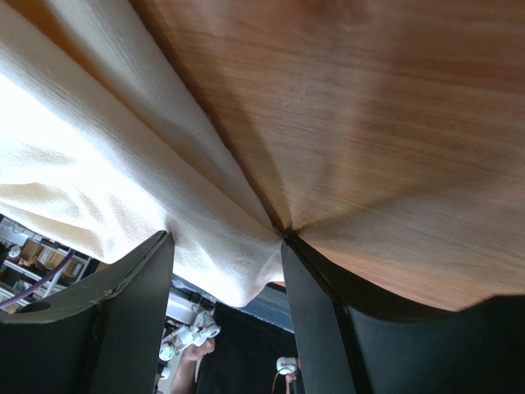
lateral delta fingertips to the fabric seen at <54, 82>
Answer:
4.0 centimetres to the left
